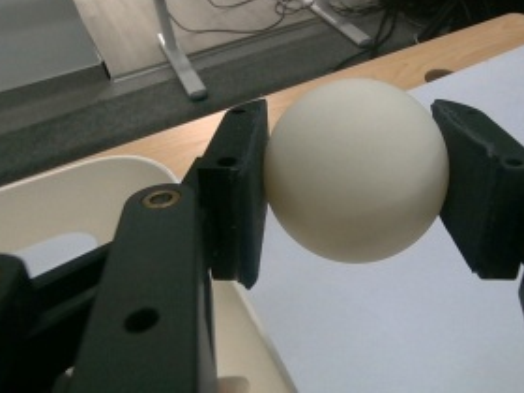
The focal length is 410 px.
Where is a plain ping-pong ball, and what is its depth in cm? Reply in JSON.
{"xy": [354, 163], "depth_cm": 9.3}
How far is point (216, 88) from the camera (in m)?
1.677
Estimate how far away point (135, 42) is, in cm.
193.2
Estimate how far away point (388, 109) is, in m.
0.098
